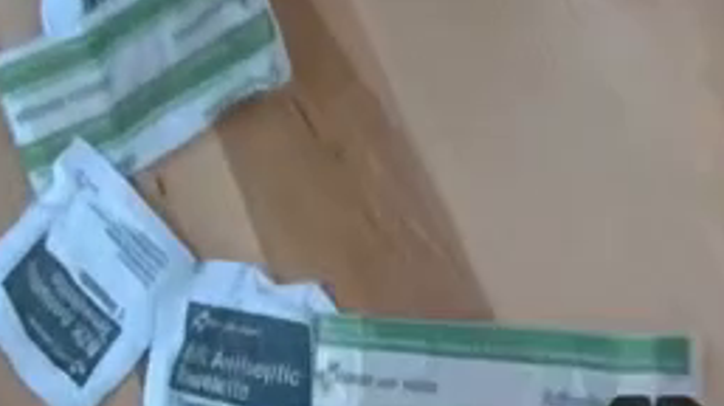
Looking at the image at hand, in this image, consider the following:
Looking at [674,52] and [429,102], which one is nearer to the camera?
[674,52]

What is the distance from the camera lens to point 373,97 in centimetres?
20.0

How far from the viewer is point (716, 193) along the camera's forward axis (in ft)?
0.52

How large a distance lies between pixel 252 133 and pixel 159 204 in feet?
0.10

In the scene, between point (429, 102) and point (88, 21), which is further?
point (88, 21)

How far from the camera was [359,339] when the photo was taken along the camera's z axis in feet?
0.63

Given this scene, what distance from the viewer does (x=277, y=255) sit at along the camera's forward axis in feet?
0.68

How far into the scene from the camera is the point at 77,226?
23.8 cm

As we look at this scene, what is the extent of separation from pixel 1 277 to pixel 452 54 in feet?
0.43

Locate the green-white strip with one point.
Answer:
(612, 387)

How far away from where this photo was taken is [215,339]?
212 millimetres

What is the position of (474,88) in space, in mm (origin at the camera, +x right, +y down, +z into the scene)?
(24, -23, 188)

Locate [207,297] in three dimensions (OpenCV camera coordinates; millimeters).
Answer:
(-33, 21, 215)

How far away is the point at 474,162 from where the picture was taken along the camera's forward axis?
0.18m

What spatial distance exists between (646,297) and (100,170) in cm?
13.6

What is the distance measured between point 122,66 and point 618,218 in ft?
0.42

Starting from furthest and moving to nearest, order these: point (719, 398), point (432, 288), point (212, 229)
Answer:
point (212, 229) → point (432, 288) → point (719, 398)

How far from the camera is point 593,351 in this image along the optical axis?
16.6 centimetres
